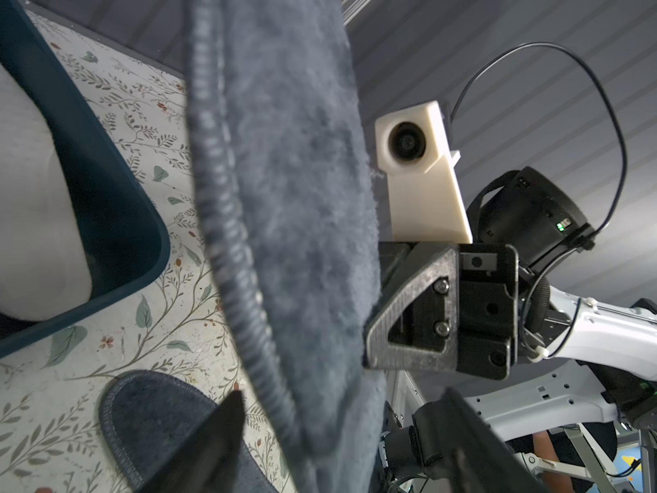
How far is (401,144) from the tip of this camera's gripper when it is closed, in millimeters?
119

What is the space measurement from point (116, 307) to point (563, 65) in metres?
0.817

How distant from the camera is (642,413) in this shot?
29.0cm

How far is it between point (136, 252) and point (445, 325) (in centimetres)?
25.2

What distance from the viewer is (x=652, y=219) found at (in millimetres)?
532

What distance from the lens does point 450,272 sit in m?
0.128

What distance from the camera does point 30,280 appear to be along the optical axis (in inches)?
7.22

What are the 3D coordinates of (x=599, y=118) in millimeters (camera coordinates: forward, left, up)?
(529, -546, 241)

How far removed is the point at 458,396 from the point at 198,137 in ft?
0.313

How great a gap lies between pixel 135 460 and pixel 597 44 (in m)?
0.891

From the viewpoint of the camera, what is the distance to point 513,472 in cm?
5.9

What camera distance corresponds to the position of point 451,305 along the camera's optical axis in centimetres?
13.1

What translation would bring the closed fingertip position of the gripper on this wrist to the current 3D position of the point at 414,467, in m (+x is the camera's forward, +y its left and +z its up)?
(0.316, -0.127, -0.262)

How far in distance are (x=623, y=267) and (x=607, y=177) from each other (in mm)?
185

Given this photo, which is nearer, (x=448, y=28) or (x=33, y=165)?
(x=33, y=165)

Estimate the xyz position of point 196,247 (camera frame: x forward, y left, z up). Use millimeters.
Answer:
(364, 170, -2)

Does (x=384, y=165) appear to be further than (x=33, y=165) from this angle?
No

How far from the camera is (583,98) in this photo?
530 mm

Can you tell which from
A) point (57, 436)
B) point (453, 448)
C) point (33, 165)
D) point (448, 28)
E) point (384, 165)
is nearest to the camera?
point (453, 448)

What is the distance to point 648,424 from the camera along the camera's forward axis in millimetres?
292

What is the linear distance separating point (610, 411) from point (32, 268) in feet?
1.861

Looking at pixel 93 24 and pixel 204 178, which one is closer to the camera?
pixel 204 178

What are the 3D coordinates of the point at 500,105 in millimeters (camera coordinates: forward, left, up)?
(577, -371, 284)

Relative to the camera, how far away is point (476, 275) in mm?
143

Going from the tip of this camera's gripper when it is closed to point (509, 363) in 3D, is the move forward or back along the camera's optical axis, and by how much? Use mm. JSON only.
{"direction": "forward", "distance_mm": 31}

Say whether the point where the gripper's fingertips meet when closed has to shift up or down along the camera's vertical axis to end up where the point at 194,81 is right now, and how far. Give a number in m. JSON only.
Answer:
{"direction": "up", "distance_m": 0.074}

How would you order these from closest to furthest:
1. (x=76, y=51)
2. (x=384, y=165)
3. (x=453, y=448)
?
1. (x=453, y=448)
2. (x=384, y=165)
3. (x=76, y=51)
